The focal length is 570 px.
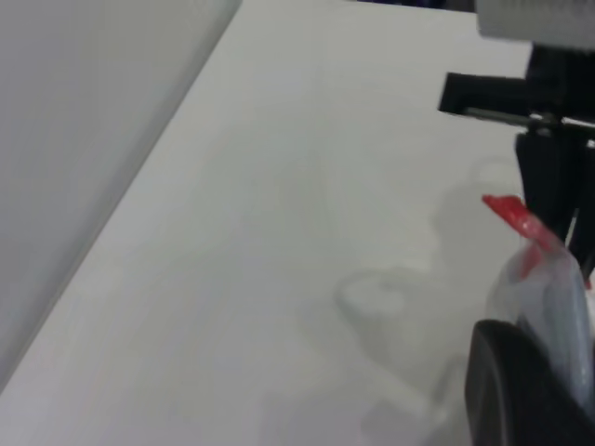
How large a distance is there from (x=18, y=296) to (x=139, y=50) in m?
0.238

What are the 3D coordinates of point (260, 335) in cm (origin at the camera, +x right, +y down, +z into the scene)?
(-2.9, 7.2, 38.7)

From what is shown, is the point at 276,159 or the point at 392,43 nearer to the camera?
the point at 276,159

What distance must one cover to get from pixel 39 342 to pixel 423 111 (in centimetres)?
39.2

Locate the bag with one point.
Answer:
(553, 278)

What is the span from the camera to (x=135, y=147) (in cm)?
50.1

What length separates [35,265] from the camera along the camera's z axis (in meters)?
0.405

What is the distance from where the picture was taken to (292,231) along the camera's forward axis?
45.3 centimetres

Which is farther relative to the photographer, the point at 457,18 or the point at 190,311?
the point at 457,18

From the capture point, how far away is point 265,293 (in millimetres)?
412

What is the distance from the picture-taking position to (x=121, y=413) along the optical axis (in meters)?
0.351

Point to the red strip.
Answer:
(508, 209)

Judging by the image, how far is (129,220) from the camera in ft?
1.519

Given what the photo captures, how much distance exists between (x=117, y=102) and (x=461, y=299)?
0.316 m

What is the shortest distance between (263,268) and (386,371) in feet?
0.392

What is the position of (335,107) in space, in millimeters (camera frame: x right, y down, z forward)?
(31, -123, 569)

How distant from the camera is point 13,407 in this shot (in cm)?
35.5

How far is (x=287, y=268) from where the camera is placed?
0.427 m
